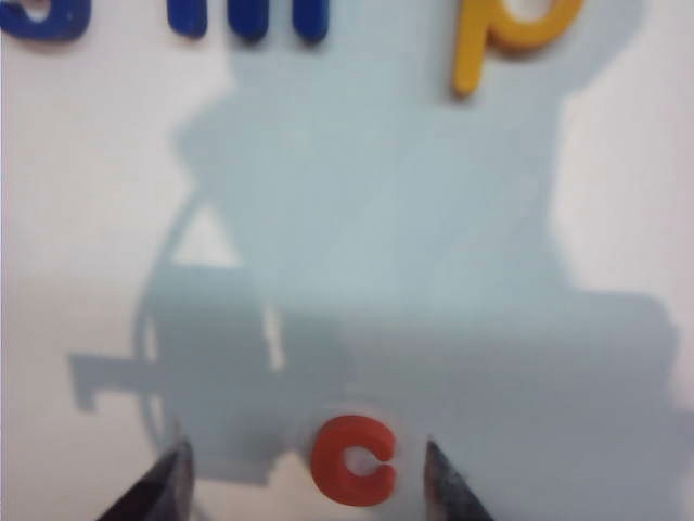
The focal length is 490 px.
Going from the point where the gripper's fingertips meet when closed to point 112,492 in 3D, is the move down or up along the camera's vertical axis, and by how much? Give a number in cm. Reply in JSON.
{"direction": "down", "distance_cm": 3.3}

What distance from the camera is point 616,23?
0.315 ft

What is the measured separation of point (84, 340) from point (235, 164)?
2.63 inches

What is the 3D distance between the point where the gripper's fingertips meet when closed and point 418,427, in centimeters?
4.1

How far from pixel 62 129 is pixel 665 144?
135 mm

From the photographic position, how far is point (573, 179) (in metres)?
0.105

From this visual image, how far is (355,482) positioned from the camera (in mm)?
132

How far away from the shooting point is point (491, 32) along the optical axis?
0.097m

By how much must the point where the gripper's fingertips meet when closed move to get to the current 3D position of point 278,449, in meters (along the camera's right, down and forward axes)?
(-0.012, 0.015, 0.040)

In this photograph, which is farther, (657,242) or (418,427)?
(418,427)

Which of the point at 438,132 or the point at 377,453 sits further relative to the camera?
the point at 377,453

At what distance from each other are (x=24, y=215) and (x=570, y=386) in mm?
143

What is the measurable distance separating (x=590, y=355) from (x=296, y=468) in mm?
82

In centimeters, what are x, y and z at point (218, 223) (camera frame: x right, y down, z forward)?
(-3.3, -0.9, 12.0)

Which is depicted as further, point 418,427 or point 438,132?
point 418,427

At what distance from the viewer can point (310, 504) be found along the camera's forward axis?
139 mm

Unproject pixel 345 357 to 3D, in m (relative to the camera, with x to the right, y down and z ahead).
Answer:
(-0.002, 0.025, 0.125)

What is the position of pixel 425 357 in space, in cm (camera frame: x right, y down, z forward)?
(1.8, 2.4, 12.2)

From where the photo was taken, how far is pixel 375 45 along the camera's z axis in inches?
4.07

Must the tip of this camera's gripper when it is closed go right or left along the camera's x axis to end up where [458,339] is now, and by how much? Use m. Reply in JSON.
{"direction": "right", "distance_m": 0.034}

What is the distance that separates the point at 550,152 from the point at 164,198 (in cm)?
8.9

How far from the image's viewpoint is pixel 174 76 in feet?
0.366

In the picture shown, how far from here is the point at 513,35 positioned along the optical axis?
3.76 inches

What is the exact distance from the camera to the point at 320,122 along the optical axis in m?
0.110

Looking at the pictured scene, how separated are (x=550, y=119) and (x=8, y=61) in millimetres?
125
